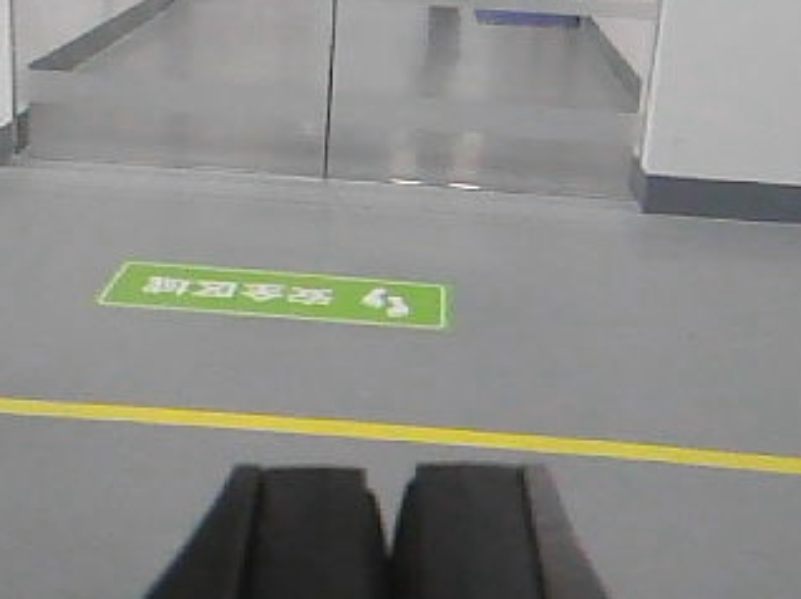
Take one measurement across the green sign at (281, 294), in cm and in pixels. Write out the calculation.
Real size ≈ 75.2 cm
Endpoints: (113, 282), (447, 307)
Size in the image = √((447 - 113)² + (307 - 282)²) = 335 px
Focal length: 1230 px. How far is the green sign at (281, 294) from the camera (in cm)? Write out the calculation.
Distance from the camera = focal length × real size / size in the image = 1230 × 75.2 / 335 = 276.1 cm
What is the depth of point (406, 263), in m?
3.010
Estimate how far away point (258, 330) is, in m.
2.565
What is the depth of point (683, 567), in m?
1.823
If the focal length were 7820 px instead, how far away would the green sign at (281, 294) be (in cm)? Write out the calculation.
Distance from the camera = focal length × real size / size in the image = 7820 × 75.2 / 335 = 1755.4 cm
